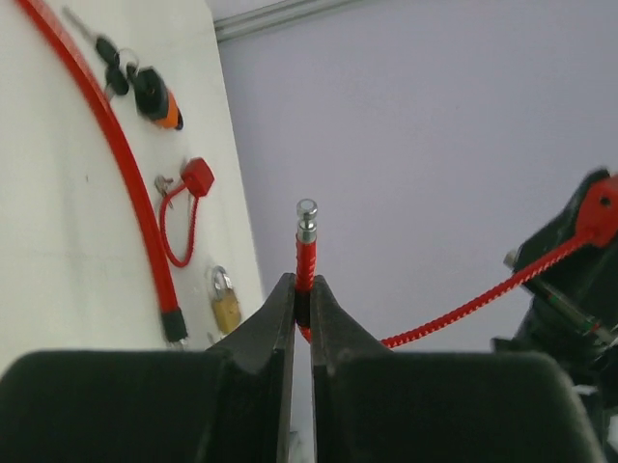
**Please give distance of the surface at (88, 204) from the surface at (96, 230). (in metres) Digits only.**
0.018

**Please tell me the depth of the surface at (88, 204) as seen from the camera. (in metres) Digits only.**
0.249

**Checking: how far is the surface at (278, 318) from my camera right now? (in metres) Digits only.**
0.098

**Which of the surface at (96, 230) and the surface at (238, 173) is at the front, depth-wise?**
surface at (96, 230)

